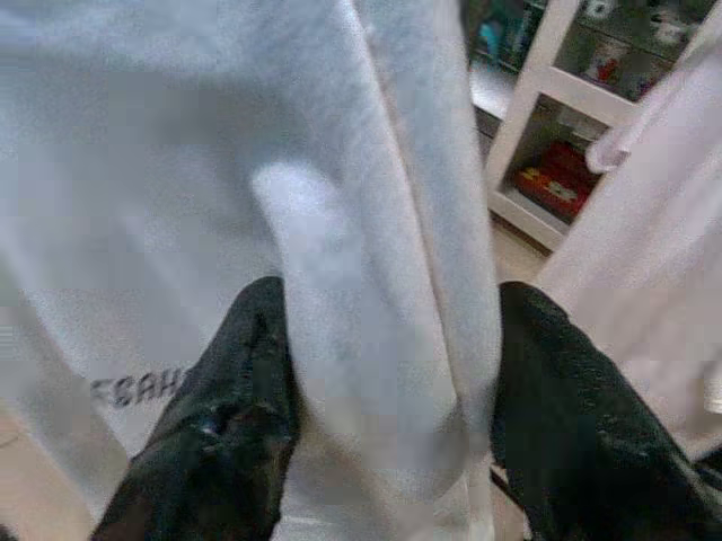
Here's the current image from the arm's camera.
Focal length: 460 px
Measured from the camera, the farther of the white cloth near (361, 339) and point (602, 205) is point (602, 205).
Measured from the camera, the farther of point (166, 228) and point (308, 386) is point (166, 228).
Measured from the camera, the farther of point (272, 380) and point (358, 491) is point (358, 491).
Measured point to point, point (272, 380) and point (563, 316) are 5 cm apart.
Point (563, 316) appears at a camera distance of 7 cm.
The camera is separated from point (351, 408) by 7 cm.
